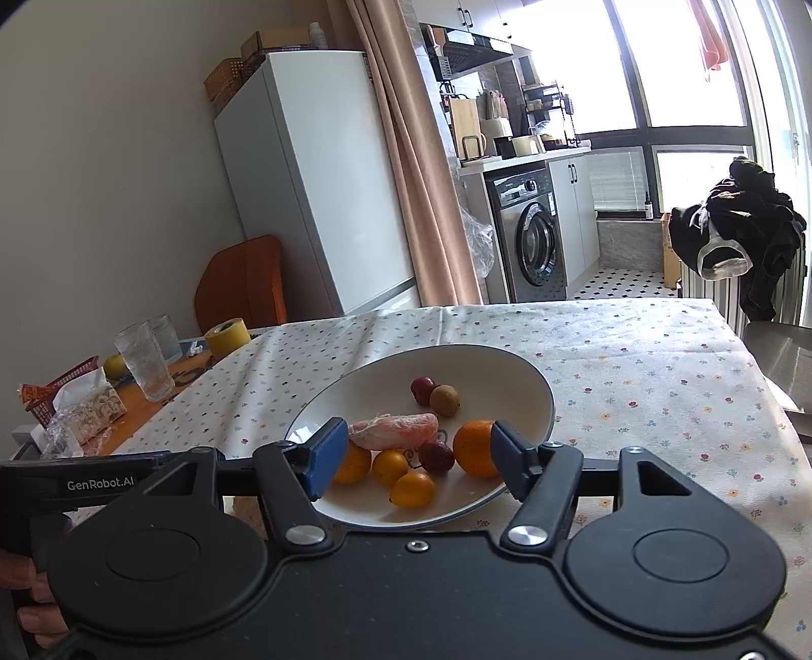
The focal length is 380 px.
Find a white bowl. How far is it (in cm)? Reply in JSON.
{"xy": [497, 384], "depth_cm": 31.2}
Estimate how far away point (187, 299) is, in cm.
125.5
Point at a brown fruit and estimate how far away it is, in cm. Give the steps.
Pixel: (444, 399)
Edge pixels: (431, 393), (458, 407)
Size in the image = √((458 − 431)² + (407 − 393)²) = 30 px
Actual size ≈ 2.6 cm
Distance = focal length × actual size / size in the image = 380 × 2.6 / 30 = 32.9 cm
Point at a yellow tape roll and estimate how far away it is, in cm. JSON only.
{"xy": [229, 335], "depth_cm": 60.1}
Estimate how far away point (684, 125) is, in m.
1.72
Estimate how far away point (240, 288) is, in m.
1.22
